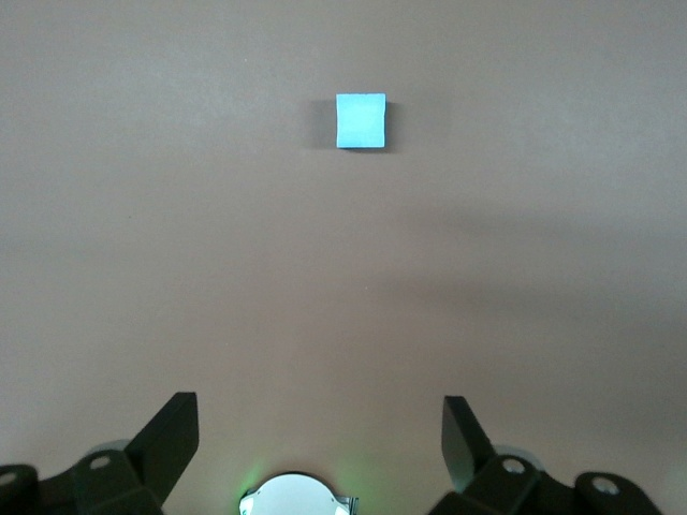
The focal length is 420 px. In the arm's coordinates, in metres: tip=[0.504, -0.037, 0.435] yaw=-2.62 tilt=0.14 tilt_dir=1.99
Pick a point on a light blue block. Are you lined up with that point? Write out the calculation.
Light blue block: pixel (361, 112)
Spot straight below the gripper: (343, 238)
Error right in the image: about 0.027 m
Error up in the image: about 0.161 m
Image right, in the arm's axes = (cos(yaw), sin(yaw)) = (cos(-2.62), sin(-2.62)) = (-0.867, -0.498)
Image up, in the arm's axes = (-sin(yaw), cos(yaw)) = (0.498, -0.867)
Move = error right * image right + error up * image up = 0.027 * (-0.867, -0.498) + 0.161 * (0.498, -0.867) = (0.057, -0.153) m
Target = tip + move = (0.504, -0.037) + (0.057, -0.153) = (0.561, -0.190) m
Distance to move = sqrt(0.057^2 + (-0.153)^2) = 0.163 m
Lined up (within 0.02 m)? 0.163 >= 0.02, so no
